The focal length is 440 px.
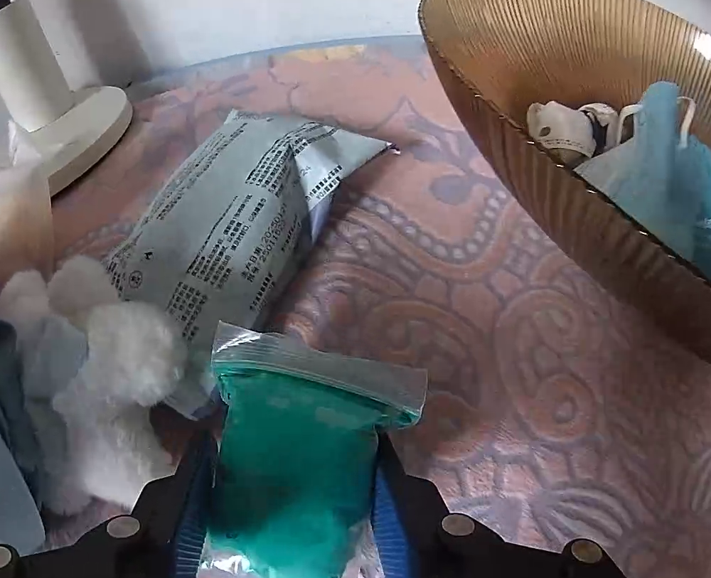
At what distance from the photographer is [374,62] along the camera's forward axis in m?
0.265

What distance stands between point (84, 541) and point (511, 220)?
0.182 meters

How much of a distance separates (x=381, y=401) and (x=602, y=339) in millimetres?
95

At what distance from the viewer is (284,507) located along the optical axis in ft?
0.288

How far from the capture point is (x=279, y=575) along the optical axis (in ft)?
0.275

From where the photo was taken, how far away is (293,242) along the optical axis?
157mm

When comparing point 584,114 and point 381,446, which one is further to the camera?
point 584,114

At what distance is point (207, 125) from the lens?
0.749 ft

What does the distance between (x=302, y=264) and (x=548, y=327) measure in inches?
3.75

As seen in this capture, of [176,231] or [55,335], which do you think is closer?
[55,335]

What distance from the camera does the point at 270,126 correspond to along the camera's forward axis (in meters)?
0.171

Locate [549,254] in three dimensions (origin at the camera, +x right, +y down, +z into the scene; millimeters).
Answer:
(80, -15, 167)

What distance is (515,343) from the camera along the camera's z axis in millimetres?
146

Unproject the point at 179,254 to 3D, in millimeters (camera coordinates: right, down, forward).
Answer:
(-60, -13, 143)

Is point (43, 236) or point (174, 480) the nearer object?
point (174, 480)

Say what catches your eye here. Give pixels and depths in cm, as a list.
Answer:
- green zip bag (300,459): 9.2 cm
- ribbed amber bowl (563,125): 17.4 cm
- fluffy white toy (115,381): 10.4 cm

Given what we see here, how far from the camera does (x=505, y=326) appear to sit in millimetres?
150

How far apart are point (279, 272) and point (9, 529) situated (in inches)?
4.73
